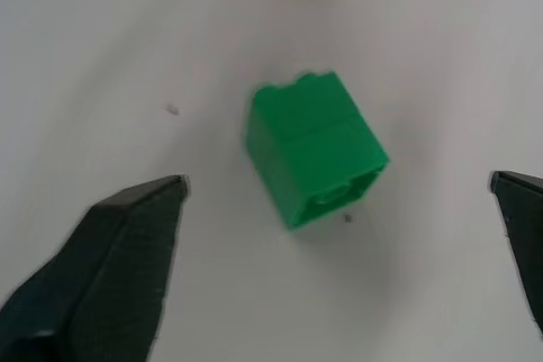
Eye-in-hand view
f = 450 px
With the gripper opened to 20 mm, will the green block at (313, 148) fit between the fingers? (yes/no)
No.
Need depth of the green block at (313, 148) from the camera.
Around 0.136 m.
